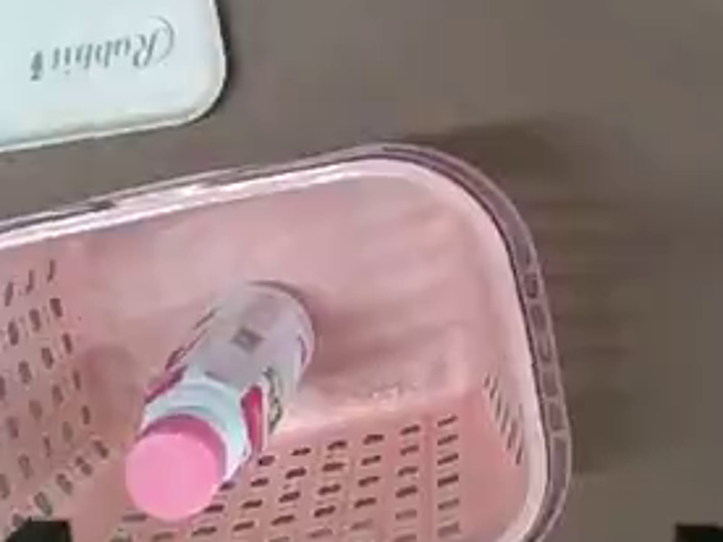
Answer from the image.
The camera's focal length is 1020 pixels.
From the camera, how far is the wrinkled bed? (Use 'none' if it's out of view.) none
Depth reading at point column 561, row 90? 0.574 m.
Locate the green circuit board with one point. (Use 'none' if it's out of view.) none
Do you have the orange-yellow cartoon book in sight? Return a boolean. false
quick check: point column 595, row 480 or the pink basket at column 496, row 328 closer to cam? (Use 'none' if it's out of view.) Closer: the pink basket at column 496, row 328
